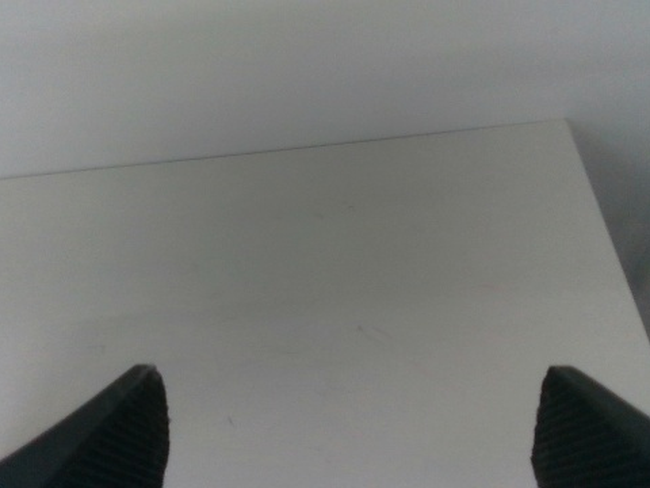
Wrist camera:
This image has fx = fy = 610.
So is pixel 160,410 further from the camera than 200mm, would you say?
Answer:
Nope.
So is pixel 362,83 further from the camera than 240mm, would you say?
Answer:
Yep.
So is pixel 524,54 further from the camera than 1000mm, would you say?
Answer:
Nope.
